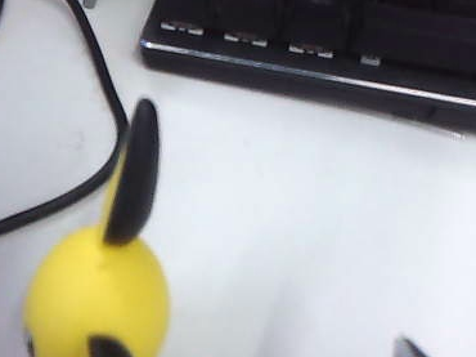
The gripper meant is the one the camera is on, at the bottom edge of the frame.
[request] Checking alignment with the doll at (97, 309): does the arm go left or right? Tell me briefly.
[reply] I'm going with left.
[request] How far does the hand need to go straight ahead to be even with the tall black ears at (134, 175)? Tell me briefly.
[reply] 26 mm in the pointing direction.
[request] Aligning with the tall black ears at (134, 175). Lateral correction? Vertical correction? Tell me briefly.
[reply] Go 8 mm to the left and 15 mm up.
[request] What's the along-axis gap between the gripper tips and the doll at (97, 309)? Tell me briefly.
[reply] About 12 mm, forward only.
